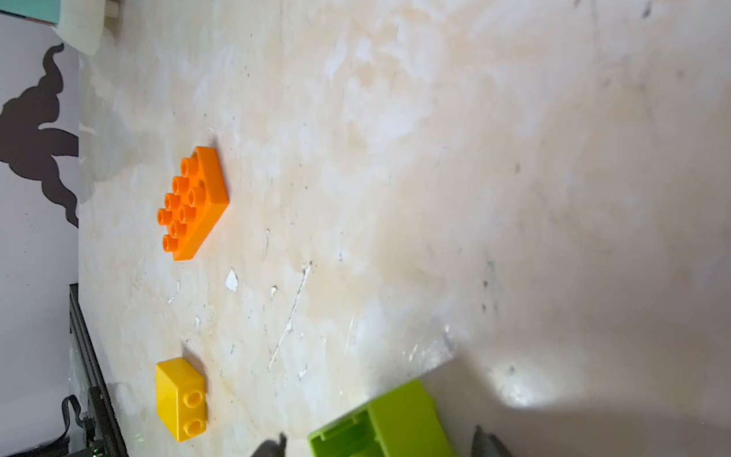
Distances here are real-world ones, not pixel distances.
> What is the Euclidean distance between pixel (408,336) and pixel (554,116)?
Looks like 6.5 cm.
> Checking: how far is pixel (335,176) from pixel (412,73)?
Estimated: 4.2 cm.
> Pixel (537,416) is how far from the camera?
Pixel (537,416) sits about 8.4 cm away.
